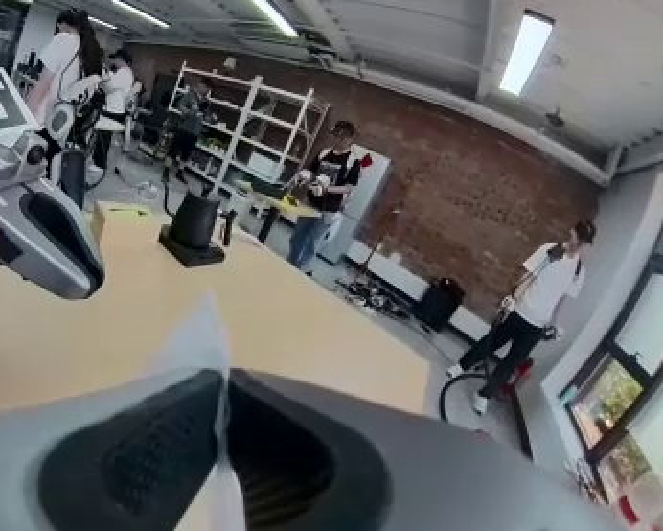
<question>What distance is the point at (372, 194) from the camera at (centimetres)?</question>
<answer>Roughly 356.9 cm.</answer>
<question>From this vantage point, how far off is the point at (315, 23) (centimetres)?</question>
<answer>Roughly 281.8 cm.</answer>
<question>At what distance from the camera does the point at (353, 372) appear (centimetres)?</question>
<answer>Roughly 72.1 cm.</answer>
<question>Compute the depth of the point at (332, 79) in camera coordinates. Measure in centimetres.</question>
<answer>Roughly 387.2 cm.</answer>
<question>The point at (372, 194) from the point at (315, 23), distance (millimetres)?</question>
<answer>Roughly 2172 mm.</answer>
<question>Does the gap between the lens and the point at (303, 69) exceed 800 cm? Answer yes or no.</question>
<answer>No.</answer>
